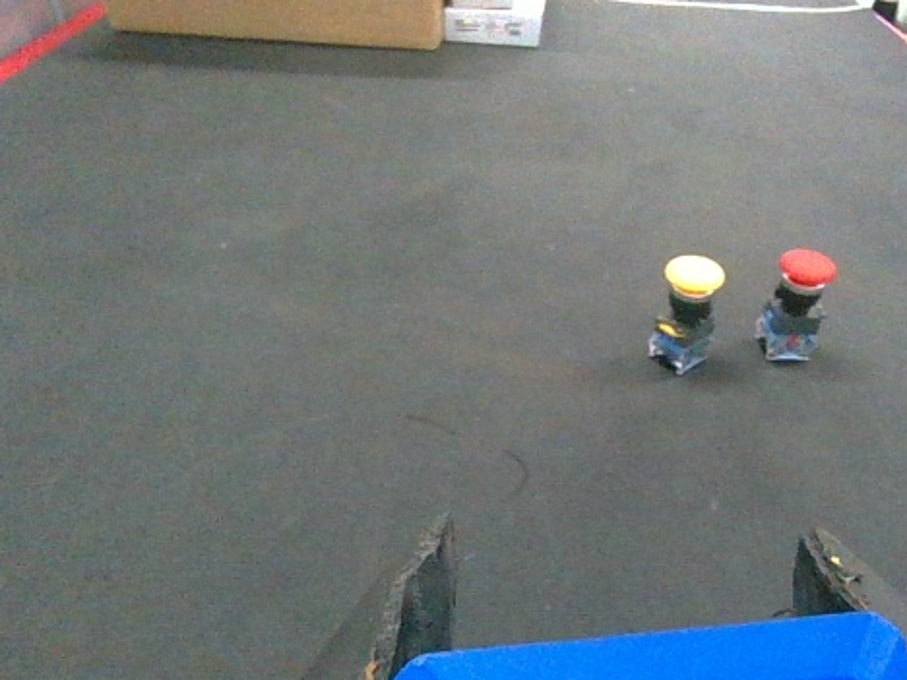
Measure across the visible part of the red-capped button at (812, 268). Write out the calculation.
Actual size ≈ 3.8 cm
Endpoints: (781, 268), (836, 268)
Apparent size = 836 - 781 = 55 px
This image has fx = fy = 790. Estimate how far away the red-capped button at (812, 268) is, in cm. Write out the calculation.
Depth = focal length × actual size / apparent size = 790 × 3.8 / 55 = 54.6 cm
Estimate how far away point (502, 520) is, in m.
0.45
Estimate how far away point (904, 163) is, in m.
0.90
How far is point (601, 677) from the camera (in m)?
0.07
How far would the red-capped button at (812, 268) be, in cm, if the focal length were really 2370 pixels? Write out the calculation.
Depth = focal length × actual size / apparent size = 2370 × 3.8 / 55 = 163.7 cm
